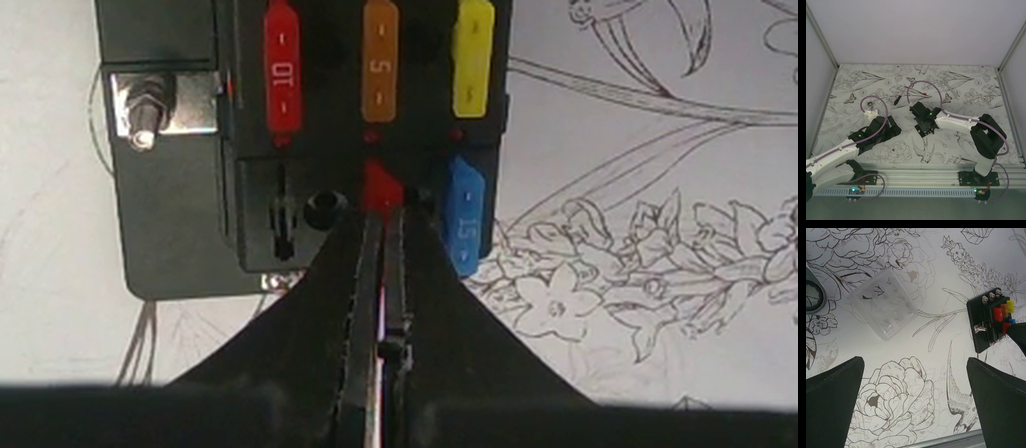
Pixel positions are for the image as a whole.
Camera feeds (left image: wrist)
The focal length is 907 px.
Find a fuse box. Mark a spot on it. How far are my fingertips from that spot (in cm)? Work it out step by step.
Where the fingertips would meet: at (357, 232), depth ≈ 14.9 cm
Fuse box: at (169, 143), depth ≈ 16.5 cm
Ahead = object depth − fingertip depth = 16.5 − 14.9 = 1.6 cm
Right of the fingertips ≈ -3.5 cm
Down from the fingertips ≈ -1.4 cm
Straight-line distance = √(ahead² + right² + down²) = √(1.6² + (-3.5)² + (-1.4)²) = 4.1 cm
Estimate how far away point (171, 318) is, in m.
0.187
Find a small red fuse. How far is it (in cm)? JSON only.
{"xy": [383, 183], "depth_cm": 15.2}
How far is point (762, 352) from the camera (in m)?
0.216
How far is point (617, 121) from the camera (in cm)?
18.3
